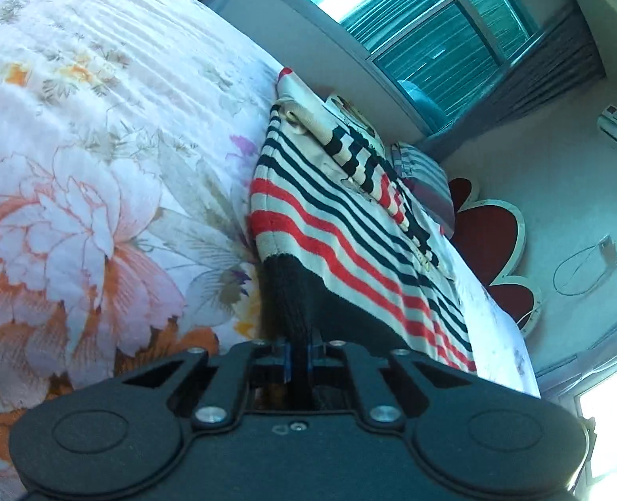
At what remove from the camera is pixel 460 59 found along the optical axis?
66.72 inches

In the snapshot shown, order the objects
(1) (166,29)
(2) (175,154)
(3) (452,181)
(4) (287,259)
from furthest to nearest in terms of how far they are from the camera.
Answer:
(3) (452,181)
(1) (166,29)
(4) (287,259)
(2) (175,154)

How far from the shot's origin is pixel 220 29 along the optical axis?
347 millimetres

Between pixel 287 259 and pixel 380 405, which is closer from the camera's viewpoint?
pixel 380 405

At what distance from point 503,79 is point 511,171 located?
70.6 cm

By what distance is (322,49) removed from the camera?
1568 mm

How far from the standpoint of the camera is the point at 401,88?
1.838m

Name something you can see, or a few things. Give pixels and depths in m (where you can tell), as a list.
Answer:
- striped sweater (346, 213)
- floral bedspread (108, 149): 0.109 m

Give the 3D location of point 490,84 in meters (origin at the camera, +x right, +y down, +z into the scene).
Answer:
(1.327, -1.216, 1.582)

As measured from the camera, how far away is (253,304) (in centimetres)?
15.2

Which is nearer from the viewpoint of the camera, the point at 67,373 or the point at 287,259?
the point at 67,373

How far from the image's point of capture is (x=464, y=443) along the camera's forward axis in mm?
47

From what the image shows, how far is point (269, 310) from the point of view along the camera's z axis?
0.526 ft

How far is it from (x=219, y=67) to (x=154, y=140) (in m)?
0.192

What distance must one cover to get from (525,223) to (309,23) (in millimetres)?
1876

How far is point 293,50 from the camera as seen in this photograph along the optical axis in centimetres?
156.3

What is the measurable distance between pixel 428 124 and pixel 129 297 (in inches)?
91.76

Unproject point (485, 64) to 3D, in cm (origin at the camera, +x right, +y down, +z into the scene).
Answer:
(141.9, -149.0, 166.8)
